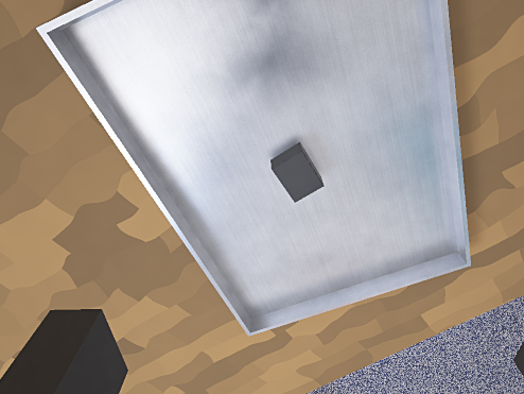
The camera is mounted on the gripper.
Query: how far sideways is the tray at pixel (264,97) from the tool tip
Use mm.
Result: 21 to the left
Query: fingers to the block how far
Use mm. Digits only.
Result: 171
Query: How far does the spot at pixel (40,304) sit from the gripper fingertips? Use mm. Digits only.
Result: 329
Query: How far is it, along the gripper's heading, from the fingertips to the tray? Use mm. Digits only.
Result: 185
